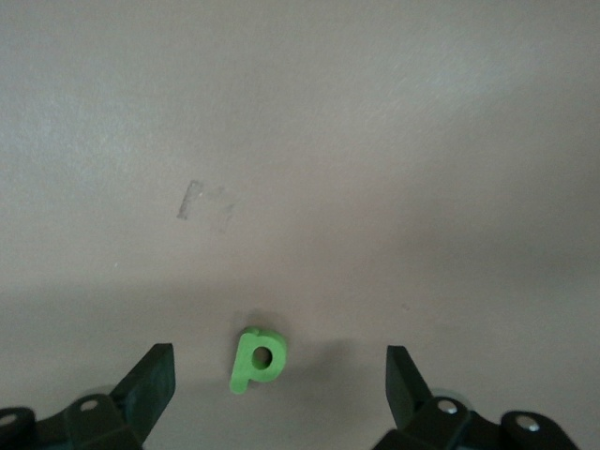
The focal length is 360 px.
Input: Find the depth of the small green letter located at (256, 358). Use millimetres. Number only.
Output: 179
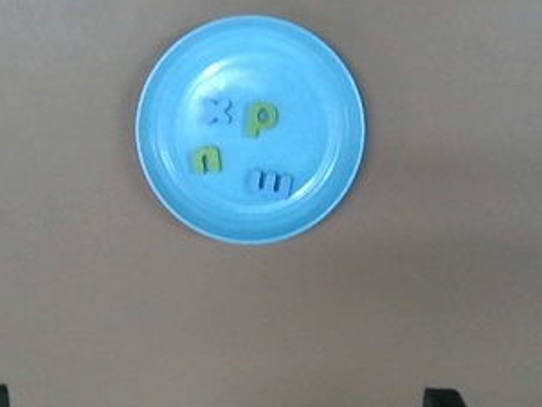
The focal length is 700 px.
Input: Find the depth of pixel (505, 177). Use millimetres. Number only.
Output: 648
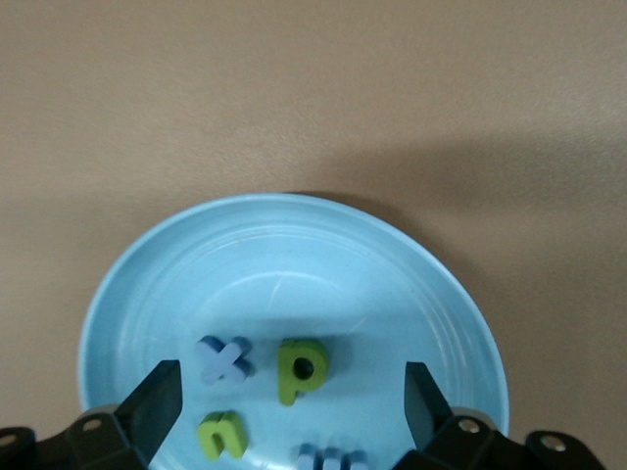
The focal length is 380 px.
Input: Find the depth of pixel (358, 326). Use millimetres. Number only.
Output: 183
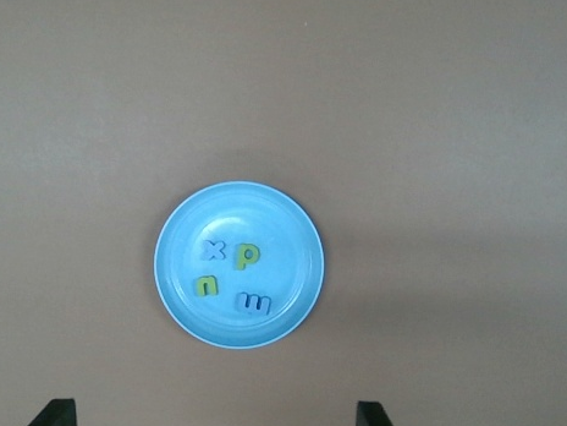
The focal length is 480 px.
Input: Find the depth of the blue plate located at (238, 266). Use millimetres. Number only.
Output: 573
